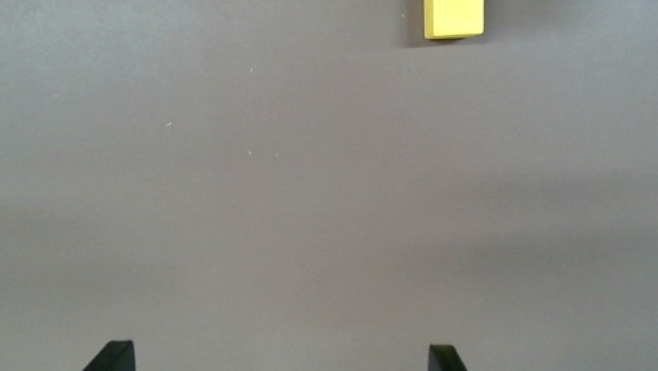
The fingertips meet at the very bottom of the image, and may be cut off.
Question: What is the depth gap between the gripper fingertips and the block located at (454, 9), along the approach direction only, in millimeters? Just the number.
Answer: 344

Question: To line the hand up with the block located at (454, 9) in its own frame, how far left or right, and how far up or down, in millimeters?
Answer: right by 146, up by 183

